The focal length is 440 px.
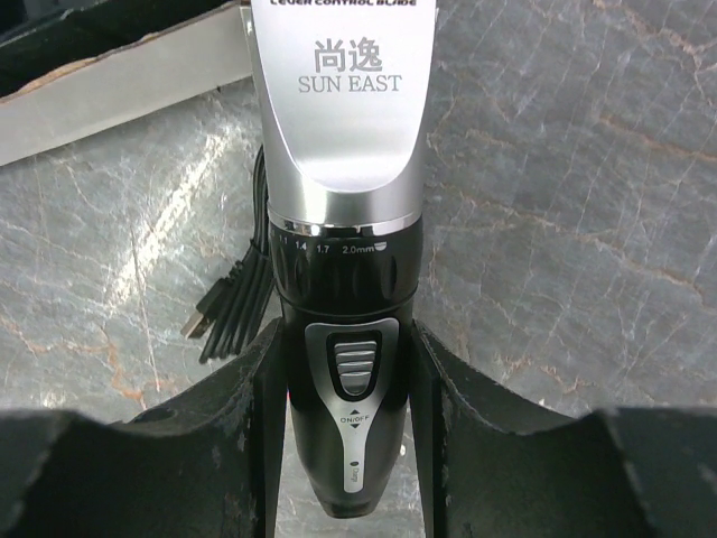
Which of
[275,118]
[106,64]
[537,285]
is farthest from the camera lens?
[537,285]

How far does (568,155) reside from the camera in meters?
0.188

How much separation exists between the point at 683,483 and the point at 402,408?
54 mm

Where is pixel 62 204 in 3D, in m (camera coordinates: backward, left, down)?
(-0.190, 0.129, -0.029)

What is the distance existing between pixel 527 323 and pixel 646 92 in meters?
0.111

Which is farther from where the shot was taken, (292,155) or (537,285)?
(537,285)

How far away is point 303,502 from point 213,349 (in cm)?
10.2

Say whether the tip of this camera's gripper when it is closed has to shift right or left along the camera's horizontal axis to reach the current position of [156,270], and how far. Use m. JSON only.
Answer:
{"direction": "left", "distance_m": 0.089}

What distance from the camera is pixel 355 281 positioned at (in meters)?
0.102

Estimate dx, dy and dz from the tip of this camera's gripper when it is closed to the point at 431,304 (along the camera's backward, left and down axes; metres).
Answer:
(-0.055, -0.037, -0.005)

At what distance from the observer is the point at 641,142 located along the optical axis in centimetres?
18.8

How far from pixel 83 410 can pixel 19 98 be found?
144 millimetres

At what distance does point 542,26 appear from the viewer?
0.176 meters

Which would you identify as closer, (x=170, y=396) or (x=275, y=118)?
(x=275, y=118)

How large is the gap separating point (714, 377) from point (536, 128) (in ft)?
0.509

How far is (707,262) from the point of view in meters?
0.201

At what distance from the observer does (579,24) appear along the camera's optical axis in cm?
17.6

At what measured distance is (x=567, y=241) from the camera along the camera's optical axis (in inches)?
7.77

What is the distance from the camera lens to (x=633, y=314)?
207 millimetres

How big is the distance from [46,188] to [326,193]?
0.524 ft

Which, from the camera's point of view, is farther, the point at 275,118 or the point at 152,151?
the point at 152,151

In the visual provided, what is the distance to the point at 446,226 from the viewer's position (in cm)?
19.5

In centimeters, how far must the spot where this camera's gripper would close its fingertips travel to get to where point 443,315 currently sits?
7.0

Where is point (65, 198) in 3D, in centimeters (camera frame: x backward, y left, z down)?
(-18.9, 12.7, -3.1)

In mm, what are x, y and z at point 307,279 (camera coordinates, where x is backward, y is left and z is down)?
(-103, 12, 2)

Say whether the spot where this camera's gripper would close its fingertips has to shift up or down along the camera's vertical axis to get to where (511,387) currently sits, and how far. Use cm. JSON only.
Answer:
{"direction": "down", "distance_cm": 3.7}

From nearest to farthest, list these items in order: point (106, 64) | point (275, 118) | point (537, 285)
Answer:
1. point (275, 118)
2. point (106, 64)
3. point (537, 285)
